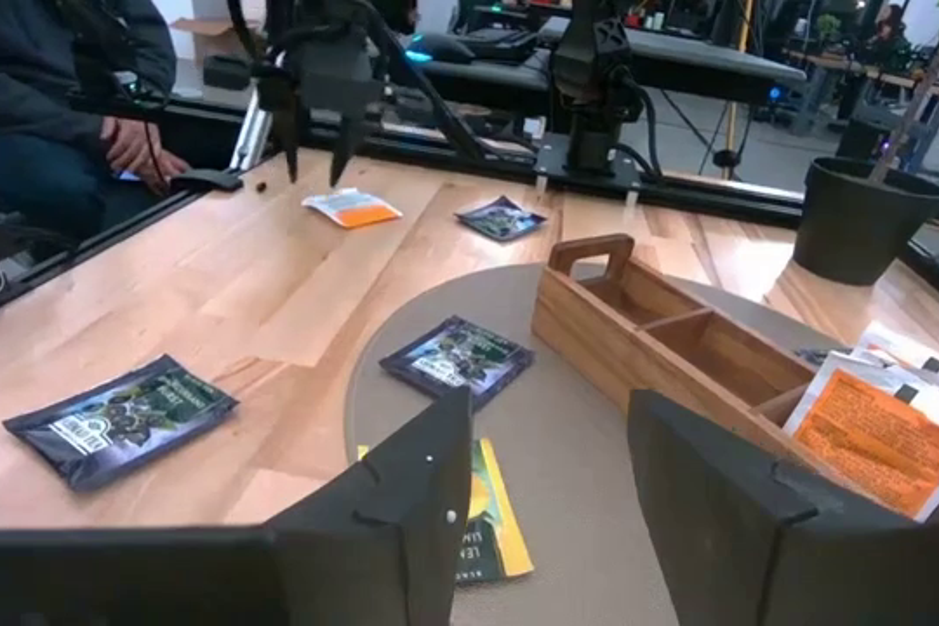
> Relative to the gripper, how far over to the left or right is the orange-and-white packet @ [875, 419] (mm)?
Right by 153 mm.
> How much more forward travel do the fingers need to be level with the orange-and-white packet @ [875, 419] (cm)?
~11.9 cm.
